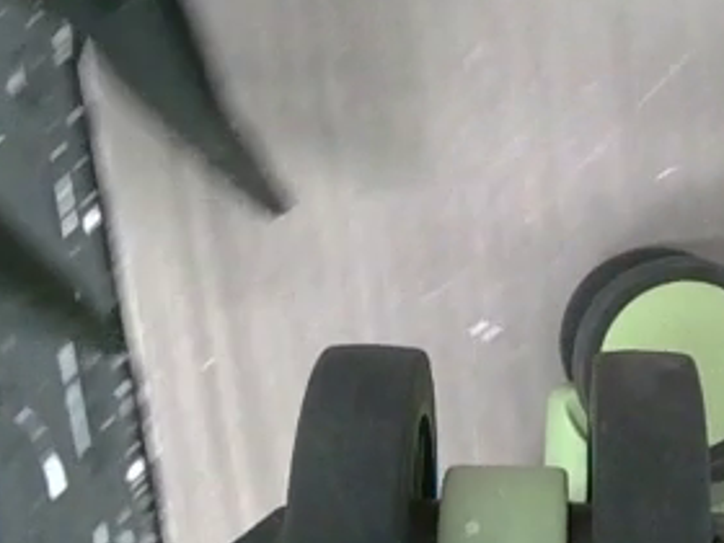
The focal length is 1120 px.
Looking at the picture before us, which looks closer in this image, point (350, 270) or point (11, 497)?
point (350, 270)

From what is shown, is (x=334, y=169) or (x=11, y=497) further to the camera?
(x=11, y=497)

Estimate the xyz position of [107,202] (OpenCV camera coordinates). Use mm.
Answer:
(-78, -21, 373)

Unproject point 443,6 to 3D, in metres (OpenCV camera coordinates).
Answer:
(0.025, -0.077, 0.338)

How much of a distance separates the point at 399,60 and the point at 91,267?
0.120 meters

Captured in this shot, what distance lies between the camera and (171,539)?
1.240 ft

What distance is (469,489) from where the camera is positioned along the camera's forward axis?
13.0 centimetres

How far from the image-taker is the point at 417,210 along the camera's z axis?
1.134 feet

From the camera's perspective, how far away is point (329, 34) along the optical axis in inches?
13.70

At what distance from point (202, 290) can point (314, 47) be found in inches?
3.27

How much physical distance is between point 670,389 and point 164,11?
145 mm

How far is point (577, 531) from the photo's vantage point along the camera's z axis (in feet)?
0.419

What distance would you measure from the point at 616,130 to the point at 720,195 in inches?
1.41

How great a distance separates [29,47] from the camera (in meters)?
0.373

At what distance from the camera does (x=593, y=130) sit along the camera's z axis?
0.329 m

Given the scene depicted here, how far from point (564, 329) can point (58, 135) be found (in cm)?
17.0

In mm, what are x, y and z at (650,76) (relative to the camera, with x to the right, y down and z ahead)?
(84, -56, 324)

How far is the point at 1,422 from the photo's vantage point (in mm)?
389

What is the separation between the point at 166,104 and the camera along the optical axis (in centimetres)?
24.6

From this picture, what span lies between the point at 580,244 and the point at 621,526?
0.723ft
